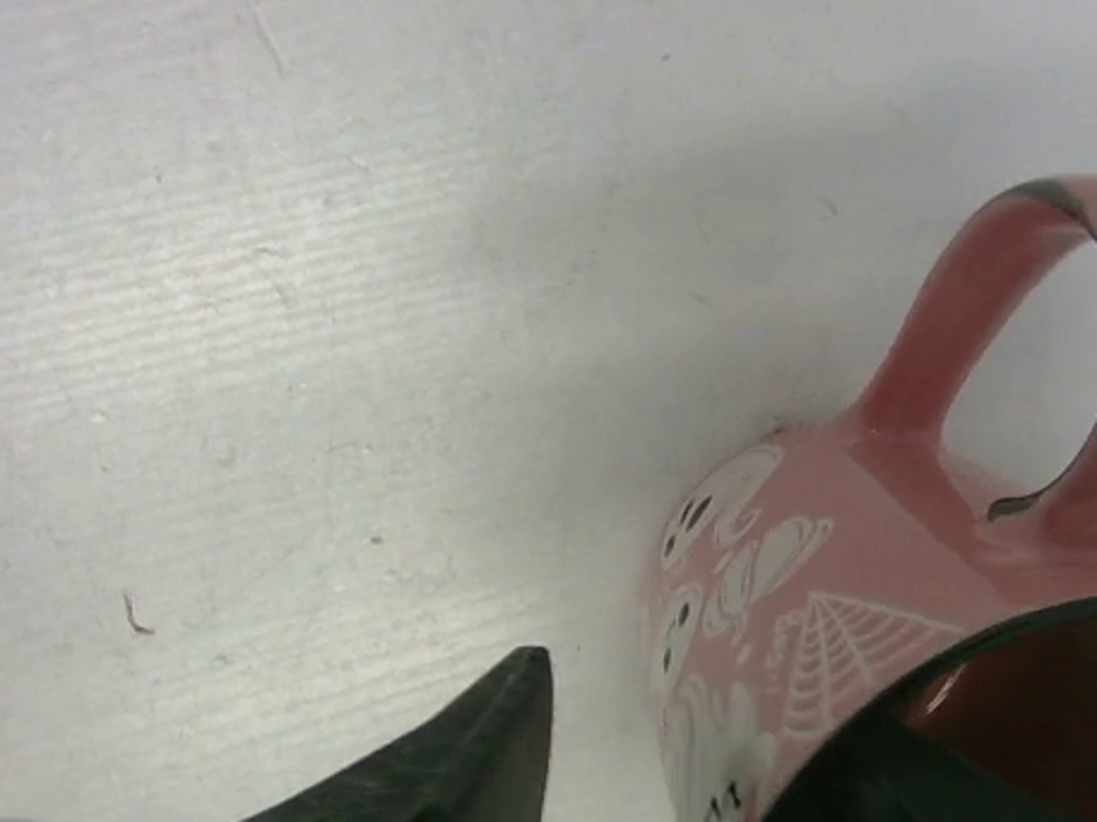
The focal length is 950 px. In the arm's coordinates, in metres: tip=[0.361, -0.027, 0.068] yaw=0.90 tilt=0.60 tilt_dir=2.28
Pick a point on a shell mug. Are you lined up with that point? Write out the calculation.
Shell mug: at (845, 570)
Where the gripper would land if it went straight down: (669, 673)
Offset right in the image ≈ 0.021 m
Offset up in the image ≈ 0.024 m
Image right, in the arm's axes = (cos(yaw), sin(yaw)) = (cos(0.90), sin(0.90)) = (0.622, 0.783)
Image up, in the arm's axes = (-sin(yaw), cos(yaw)) = (-0.783, 0.622)
Move = offset right × image right + offset up × image up = 0.021 × (0.622, 0.783) + 0.024 × (-0.783, 0.622) = (-0.006, 0.031) m
New position = tip + move = (0.361, -0.027) + (-0.006, 0.031) = (0.355, 0.004) m
Length of the move = √((-0.006)² + 0.031²) = 0.032 m
Lined up (within 0.02 m)? 0.032 ≥ 0.02, so no
